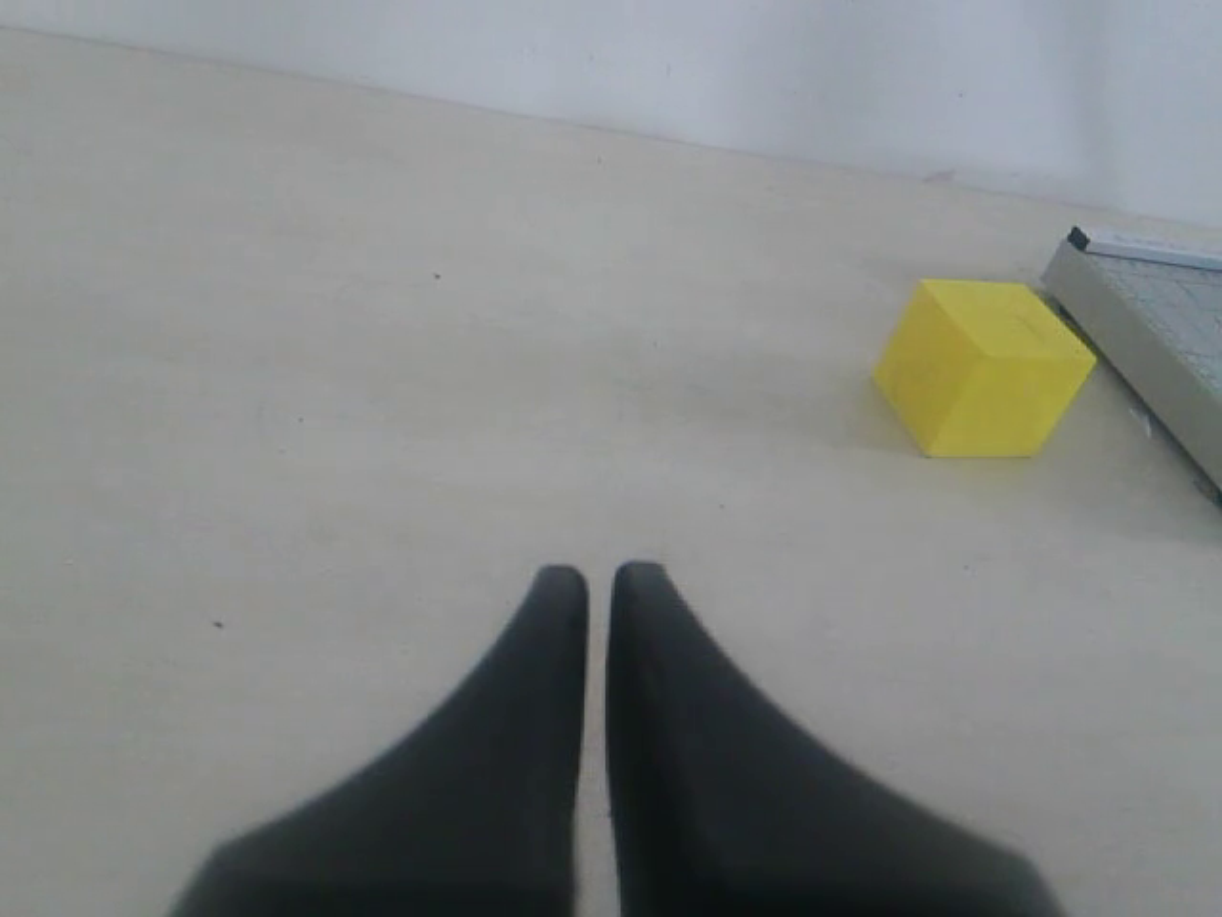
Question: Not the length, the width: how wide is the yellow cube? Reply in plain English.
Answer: 84 millimeters

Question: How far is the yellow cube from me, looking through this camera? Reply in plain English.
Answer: 412 millimeters from the camera.

